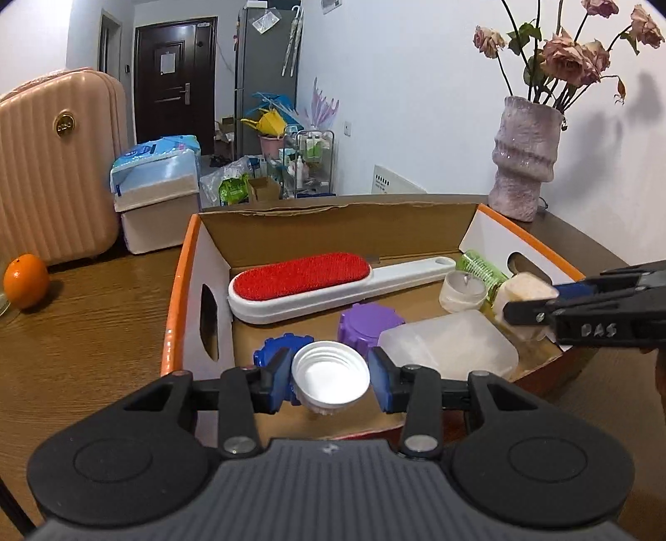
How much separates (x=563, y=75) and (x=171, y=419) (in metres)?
0.527

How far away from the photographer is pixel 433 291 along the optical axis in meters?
0.310

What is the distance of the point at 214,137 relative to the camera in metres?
3.968

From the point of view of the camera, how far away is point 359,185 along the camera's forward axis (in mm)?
1685

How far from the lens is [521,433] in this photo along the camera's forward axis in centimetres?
5.5

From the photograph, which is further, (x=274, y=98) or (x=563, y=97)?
(x=274, y=98)

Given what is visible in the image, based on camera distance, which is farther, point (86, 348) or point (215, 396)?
point (86, 348)

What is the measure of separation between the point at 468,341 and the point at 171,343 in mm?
180

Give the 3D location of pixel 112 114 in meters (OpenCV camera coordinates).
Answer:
(-0.265, -0.197, 0.264)

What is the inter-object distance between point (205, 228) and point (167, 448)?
0.810 feet

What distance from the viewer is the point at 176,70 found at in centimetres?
321.3

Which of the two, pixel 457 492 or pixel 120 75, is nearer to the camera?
pixel 457 492

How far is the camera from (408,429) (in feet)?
0.217

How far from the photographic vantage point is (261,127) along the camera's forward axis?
7.704 ft

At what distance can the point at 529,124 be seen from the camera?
0.434m

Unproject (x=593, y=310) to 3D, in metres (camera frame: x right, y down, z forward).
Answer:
(0.145, 0.018, 0.127)

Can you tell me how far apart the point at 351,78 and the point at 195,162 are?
65.27 inches

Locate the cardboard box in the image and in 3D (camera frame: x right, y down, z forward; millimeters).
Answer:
(177, 291), at (-91, 8, 166)
